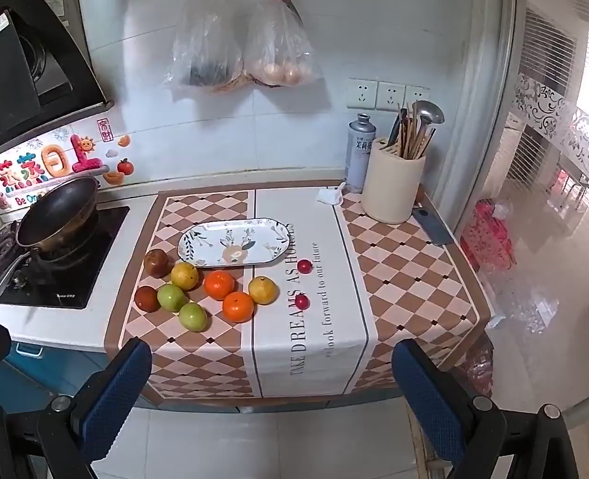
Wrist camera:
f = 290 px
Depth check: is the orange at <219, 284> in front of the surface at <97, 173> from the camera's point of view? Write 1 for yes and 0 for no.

1

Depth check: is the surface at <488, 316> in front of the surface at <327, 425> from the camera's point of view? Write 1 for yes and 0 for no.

1

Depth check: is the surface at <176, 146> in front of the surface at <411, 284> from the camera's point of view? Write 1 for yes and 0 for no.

0

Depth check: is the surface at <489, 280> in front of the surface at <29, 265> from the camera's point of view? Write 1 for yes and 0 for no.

0

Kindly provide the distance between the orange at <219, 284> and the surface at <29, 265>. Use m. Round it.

Roughly 0.71 meters.

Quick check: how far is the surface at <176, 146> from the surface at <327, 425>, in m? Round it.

My estimate is 1.22 meters.

